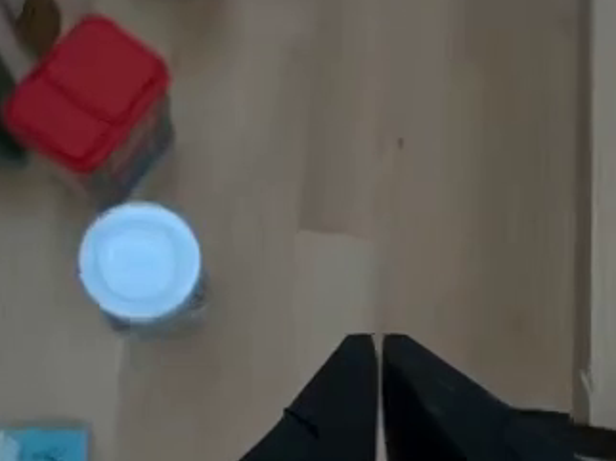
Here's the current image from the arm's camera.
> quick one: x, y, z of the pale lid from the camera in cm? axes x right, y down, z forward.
(-6.6, 0.2, 23.3)
